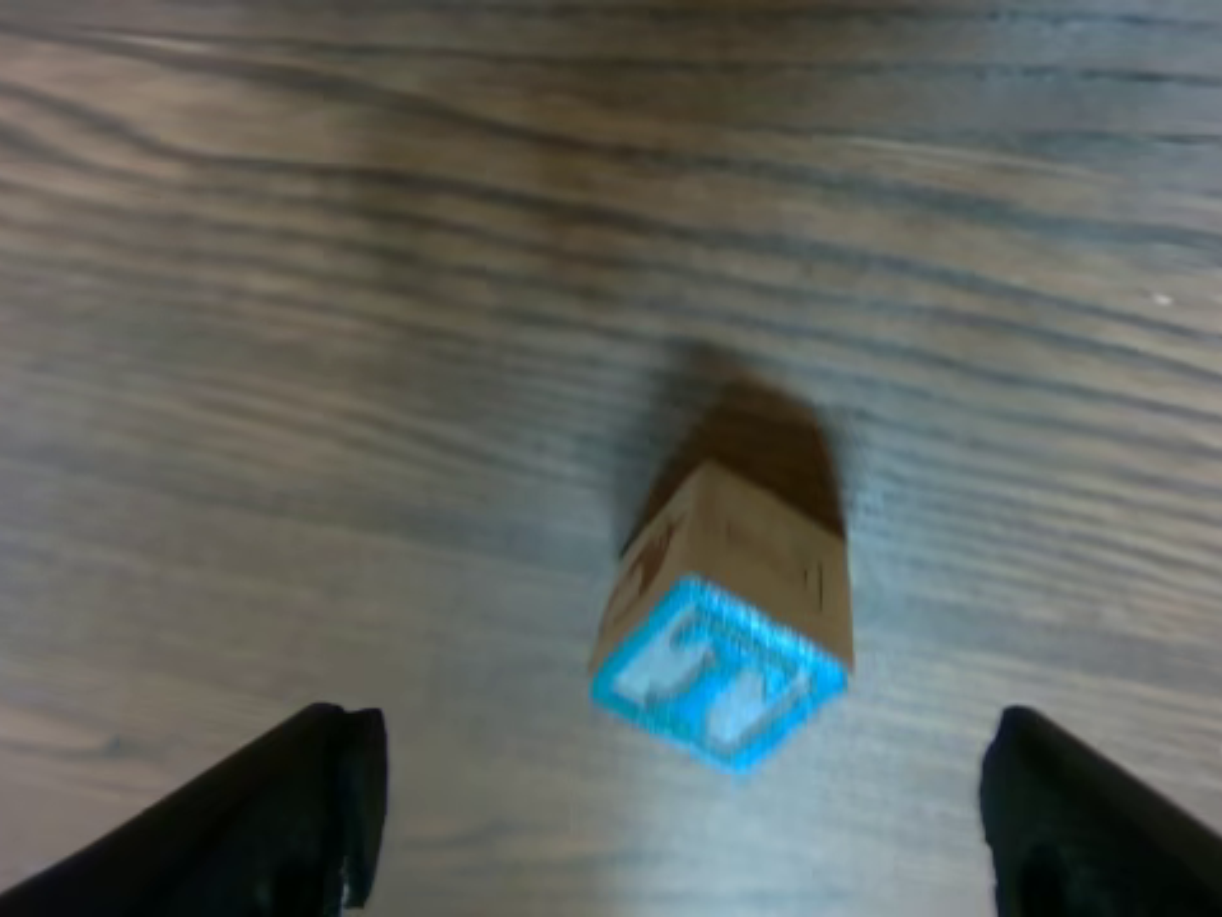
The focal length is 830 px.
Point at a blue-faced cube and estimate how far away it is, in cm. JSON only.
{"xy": [726, 632], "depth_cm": 11.4}
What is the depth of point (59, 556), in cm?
17.6
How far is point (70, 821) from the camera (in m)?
0.24
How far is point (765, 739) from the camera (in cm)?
12.4
